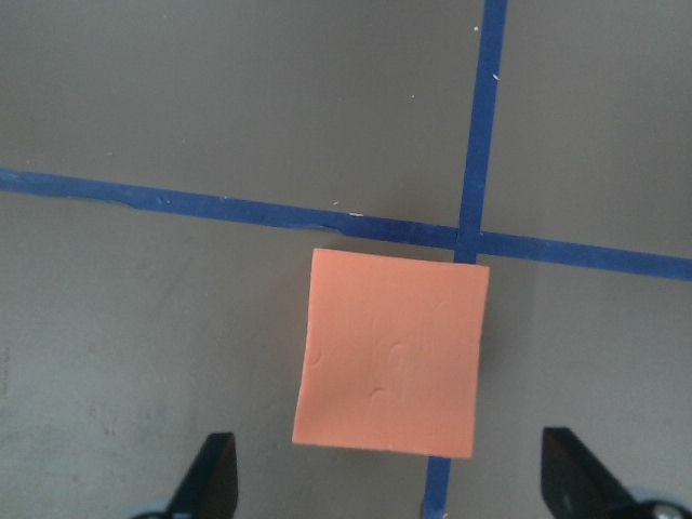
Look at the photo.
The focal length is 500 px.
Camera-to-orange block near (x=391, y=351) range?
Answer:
0.159 metres
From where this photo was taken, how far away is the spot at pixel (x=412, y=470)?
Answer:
0.218 metres
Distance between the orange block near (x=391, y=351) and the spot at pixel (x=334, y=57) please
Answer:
0.130 metres
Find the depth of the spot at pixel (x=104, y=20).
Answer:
0.212 metres
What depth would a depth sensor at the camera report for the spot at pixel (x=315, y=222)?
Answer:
0.215 metres
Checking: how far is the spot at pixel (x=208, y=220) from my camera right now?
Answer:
0.214 metres
